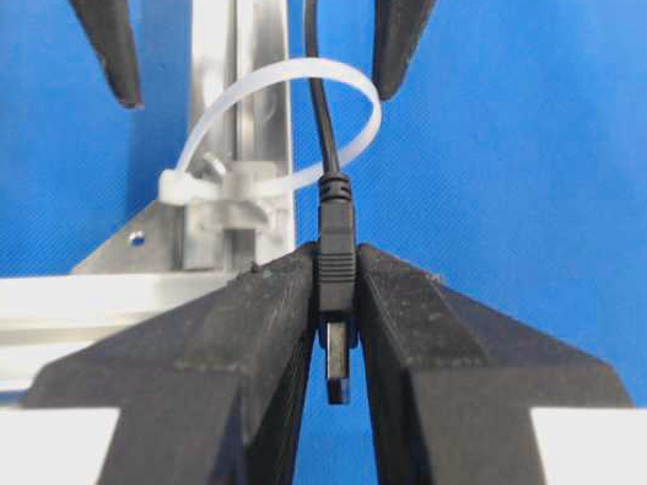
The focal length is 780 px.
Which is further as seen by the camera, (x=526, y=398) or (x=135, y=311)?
(x=135, y=311)

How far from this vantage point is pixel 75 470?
0.065m

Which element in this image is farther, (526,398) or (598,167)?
(598,167)

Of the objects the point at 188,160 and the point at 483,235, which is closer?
the point at 188,160

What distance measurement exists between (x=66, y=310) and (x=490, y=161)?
13.8cm

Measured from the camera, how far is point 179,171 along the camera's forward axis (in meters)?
0.194

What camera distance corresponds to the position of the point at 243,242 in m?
0.206

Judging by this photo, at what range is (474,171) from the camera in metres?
0.250

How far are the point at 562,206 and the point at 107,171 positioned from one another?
14.4cm

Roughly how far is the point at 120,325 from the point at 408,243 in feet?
0.293

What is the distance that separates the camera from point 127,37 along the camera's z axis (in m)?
0.175

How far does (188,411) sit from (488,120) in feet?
0.682

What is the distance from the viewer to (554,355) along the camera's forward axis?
79 millimetres

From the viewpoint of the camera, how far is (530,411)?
7.0 centimetres

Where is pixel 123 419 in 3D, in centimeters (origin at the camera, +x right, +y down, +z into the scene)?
(-1.8, 1.6, 7.0)

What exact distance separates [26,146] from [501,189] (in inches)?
5.97

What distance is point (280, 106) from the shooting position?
22.5cm

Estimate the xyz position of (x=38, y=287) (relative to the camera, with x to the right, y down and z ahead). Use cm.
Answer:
(-7.1, 1.1, 19.6)

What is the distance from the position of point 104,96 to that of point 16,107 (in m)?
0.029

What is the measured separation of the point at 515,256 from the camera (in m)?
0.237

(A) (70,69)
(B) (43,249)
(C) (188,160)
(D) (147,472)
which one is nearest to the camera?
(D) (147,472)

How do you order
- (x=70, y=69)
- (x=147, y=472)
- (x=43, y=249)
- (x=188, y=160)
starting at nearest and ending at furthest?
(x=147, y=472), (x=188, y=160), (x=43, y=249), (x=70, y=69)

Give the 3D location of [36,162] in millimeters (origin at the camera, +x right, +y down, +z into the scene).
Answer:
(-90, -25, 246)
